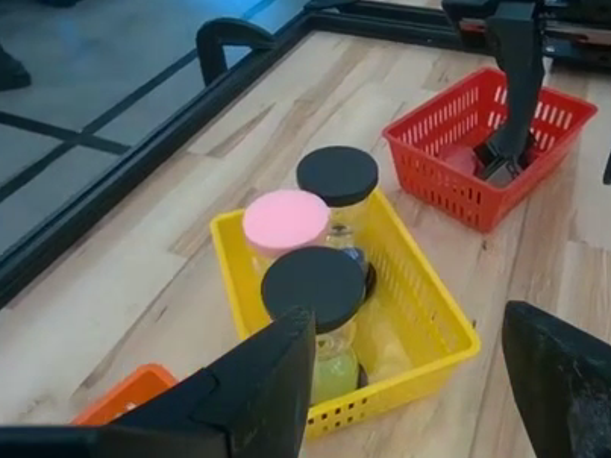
Given the gripper's current pointing direction, how far ahead of the fingertips is the yellow basket seen at 416,332?
Answer: roughly 0.174 m
how much sideways and how much vertical for the gripper to target the yellow basket seen at 416,332
Answer: 0.018 m to the right and 0.103 m down
Please say distance from gripper finger tip until the pink cylinder seen at 287,216.
Answer: roughly 0.153 m
How far ahead of the fingertips, in the direction they point, is the red basket seen at 455,120?
Answer: roughly 0.366 m
Compute the lateral displacement of the red basket seen at 455,120 from the center of the fingertips.
Answer: 0.067 m to the right
